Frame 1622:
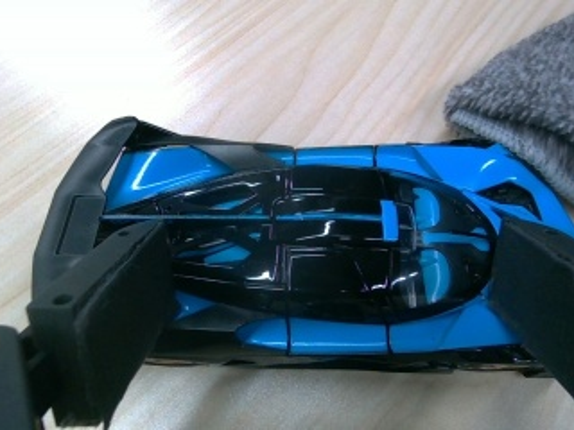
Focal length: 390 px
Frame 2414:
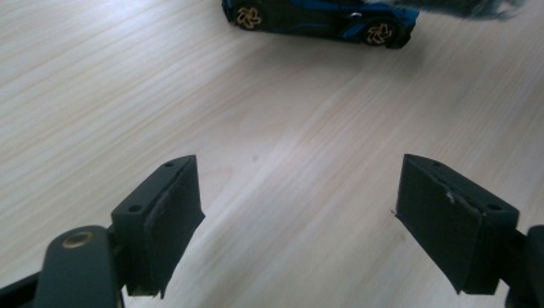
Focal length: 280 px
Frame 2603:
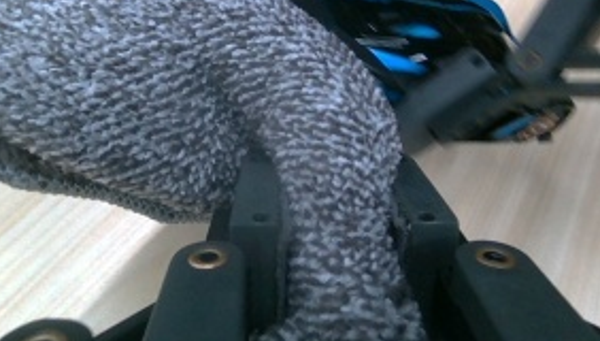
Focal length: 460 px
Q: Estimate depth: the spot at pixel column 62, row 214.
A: Roughly 19.9 centimetres
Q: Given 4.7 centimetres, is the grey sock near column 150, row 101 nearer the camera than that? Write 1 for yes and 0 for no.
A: 0
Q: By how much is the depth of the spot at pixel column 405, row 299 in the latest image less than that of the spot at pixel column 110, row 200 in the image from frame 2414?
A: 6.4 centimetres
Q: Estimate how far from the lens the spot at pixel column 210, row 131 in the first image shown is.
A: Roughly 16.2 centimetres
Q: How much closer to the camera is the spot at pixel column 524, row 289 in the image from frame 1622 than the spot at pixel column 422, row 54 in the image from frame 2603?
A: 6.3 centimetres
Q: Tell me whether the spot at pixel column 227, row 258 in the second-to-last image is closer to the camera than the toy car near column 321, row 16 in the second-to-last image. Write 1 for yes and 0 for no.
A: 1
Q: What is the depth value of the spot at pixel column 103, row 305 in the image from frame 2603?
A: Roughly 18.5 centimetres
